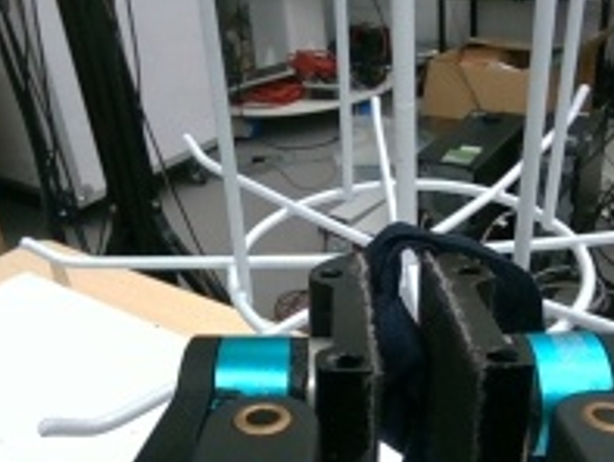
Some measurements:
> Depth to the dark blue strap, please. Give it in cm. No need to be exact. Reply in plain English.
10 cm.
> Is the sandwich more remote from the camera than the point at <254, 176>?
I'd need a view that shows the sandwich, and this one doesn't.
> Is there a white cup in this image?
no
